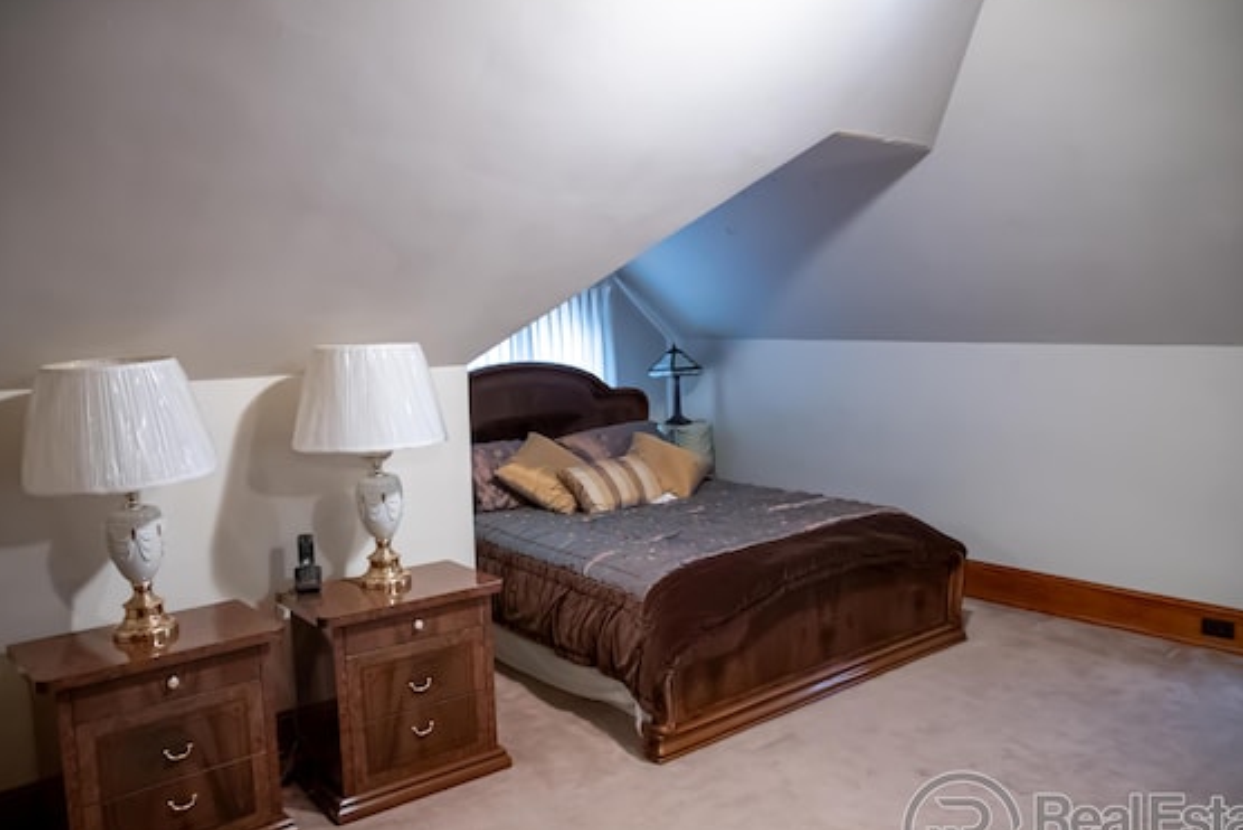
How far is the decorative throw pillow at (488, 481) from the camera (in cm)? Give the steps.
Endpoints: (496, 440), (496, 511)
Real span ≈ 31.9 cm
Span in pixels = 511 - 440 = 71 px
Focal length ≈ 970 px
Depth = focal length · real span / span in pixels = 970 · 31.9 / 71 = 435.8 cm
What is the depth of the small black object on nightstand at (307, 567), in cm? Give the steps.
Endpoints: (307, 533), (307, 593)
Real span ≈ 18.5 cm
Span in pixels = 593 - 533 = 60 px
Depth = focal length · real span / span in pixels = 970 · 18.5 / 60 = 299.1 cm
